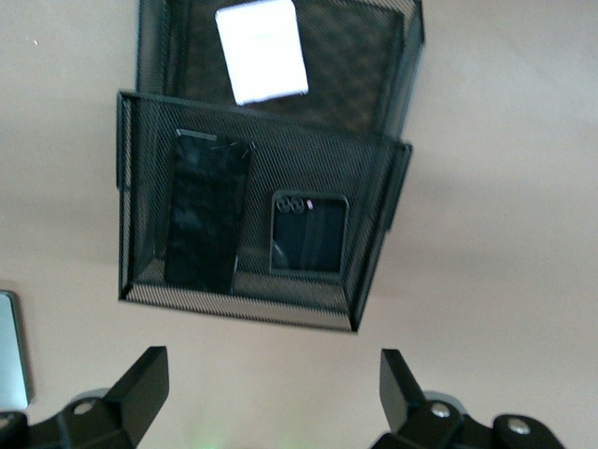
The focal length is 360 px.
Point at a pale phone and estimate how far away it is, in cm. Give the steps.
Position in the image: (263, 51)
Edges: (224, 57), (300, 43)
Size in the image = √((300 - 224)² + (57 - 43)²) = 77 px
Physical size ≈ 7.5 cm
Depth = focal length · physical size / size in the image = 360 · 7.5 / 77 = 35.1 cm
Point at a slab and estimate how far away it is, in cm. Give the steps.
Position in the image: (206, 210)
Edges: (170, 209), (242, 218)
Size in the image = √((242 - 170)² + (218 - 209)²) = 73 px
Physical size ≈ 6.9 cm
Depth = focal length · physical size / size in the image = 360 · 6.9 / 73 = 34.0 cm
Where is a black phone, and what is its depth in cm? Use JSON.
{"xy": [308, 235], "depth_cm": 35.2}
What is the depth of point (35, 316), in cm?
53.3
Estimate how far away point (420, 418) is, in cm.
10.2
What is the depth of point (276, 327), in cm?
55.1
